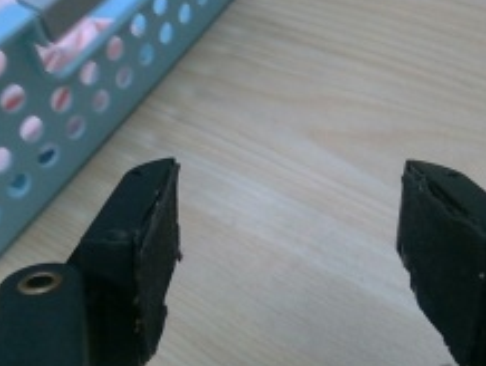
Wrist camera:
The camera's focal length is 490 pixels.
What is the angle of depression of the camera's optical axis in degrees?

Roughly 57 degrees.

